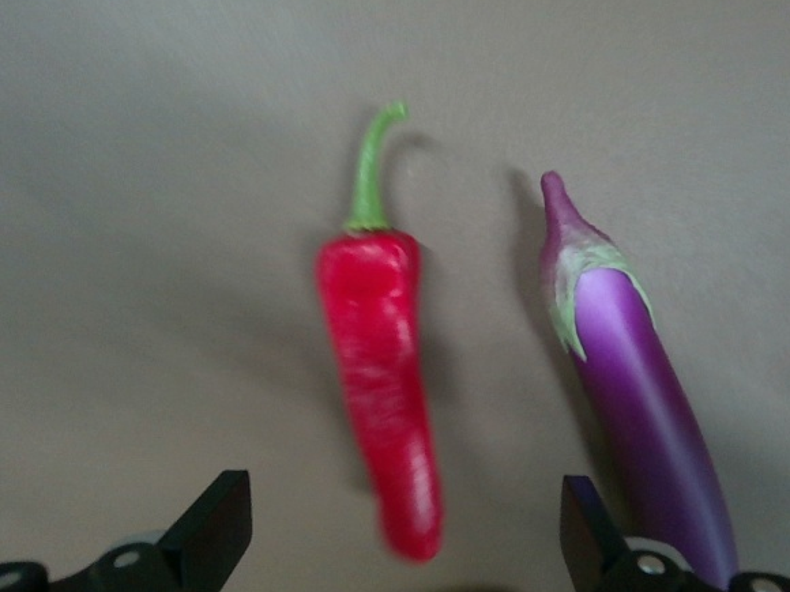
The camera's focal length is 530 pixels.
The gripper, to aim squarely at the chili at [383, 383], must move in the image up.
The horizontal offset in the image from the tool tip to the chili at [383, 383] is 11 millimetres to the left.
The side offset from the fingertips to the eggplant at [639, 398] works out to 84 millimetres to the right.
Ignoring sideways offset, the chili at [383, 383] is ahead of the fingertips along the gripper's axis by 37 millimetres.
The approach-axis offset between the TCP and the eggplant at [639, 398] is 32 millimetres.
